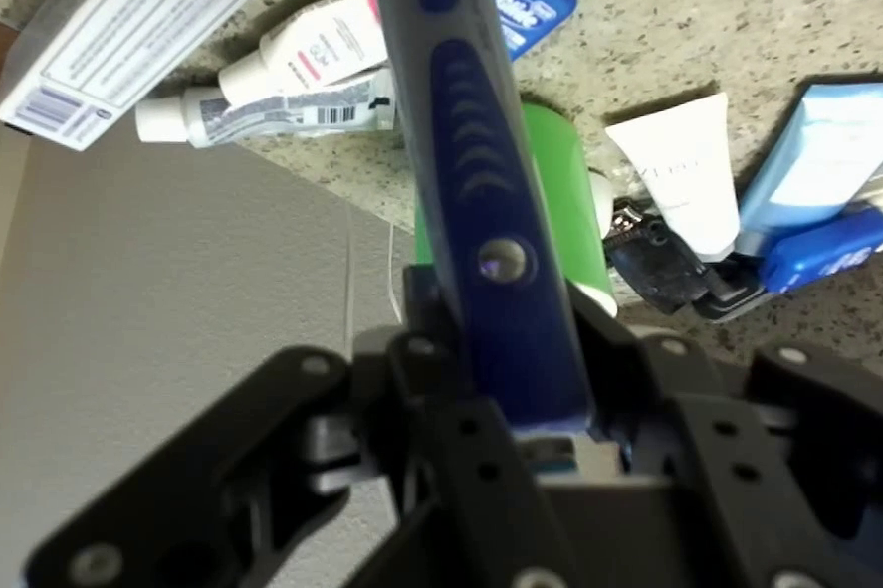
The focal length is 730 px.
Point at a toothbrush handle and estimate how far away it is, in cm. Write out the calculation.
Position in the image: (502, 286)
Edge pixels: (412, 164), (525, 136)
Apparent size = √((525 − 412)² + (164 − 136)²) = 116 px
True size ≈ 2.3 cm
Distance = focal length × true size ÷ apparent size = 730 × 2.3 ÷ 116 = 14.5 cm
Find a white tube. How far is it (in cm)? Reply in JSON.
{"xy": [670, 141], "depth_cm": 29.9}
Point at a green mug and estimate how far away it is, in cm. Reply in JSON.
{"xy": [551, 131], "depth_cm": 27.1}
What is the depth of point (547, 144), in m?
0.266
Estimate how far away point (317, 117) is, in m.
0.284
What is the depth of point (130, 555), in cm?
8.1
